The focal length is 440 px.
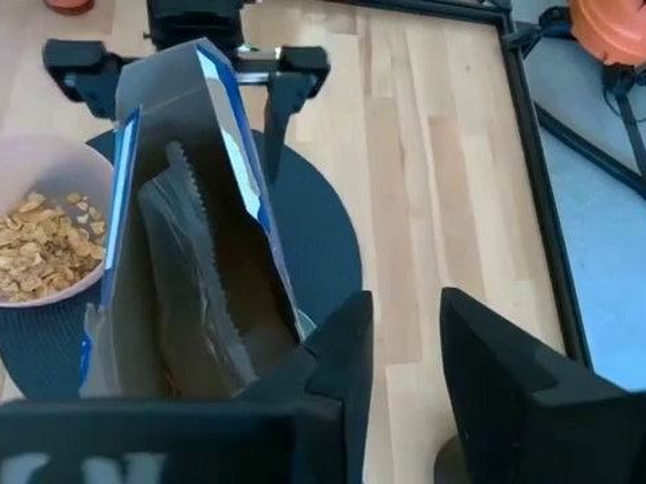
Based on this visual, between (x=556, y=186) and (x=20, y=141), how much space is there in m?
1.705

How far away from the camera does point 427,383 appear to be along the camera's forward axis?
1.622ft

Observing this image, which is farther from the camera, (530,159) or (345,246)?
(530,159)

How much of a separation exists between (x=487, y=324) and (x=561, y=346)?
0.540 m

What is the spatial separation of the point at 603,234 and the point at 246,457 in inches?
75.35

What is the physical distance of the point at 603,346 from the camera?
1.454m

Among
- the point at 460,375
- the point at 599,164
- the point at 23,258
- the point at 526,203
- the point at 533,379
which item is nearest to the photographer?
the point at 533,379

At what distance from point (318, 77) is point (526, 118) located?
17.42 inches

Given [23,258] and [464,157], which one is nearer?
[23,258]

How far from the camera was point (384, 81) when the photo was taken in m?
0.626

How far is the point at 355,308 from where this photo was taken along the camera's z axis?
92 millimetres

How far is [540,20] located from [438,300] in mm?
1970

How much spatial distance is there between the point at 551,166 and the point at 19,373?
5.819ft

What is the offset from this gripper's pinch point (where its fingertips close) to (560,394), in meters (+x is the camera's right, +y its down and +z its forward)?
(0.013, 0.003, -0.052)

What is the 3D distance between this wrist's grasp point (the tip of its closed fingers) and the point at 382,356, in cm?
40.7

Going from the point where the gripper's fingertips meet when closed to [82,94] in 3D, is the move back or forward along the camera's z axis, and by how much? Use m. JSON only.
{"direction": "forward", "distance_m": 0.179}

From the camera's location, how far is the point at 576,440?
0.049 meters

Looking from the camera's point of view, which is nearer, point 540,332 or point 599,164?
point 540,332

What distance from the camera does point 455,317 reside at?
89mm

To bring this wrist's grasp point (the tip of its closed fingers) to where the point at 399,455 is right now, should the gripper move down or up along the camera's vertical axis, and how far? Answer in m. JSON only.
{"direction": "down", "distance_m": 0.210}

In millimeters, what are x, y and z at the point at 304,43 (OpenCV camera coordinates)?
(-25, -284, 627)

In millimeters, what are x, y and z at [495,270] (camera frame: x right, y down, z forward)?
(225, 37, 554)

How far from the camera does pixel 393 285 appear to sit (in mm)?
527

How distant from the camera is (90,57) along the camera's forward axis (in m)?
0.277

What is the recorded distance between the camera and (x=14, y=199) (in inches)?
18.83

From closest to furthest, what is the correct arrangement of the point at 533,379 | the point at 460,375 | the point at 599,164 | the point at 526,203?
the point at 533,379 → the point at 460,375 → the point at 526,203 → the point at 599,164

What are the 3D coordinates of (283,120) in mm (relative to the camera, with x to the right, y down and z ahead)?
(-28, -89, 323)
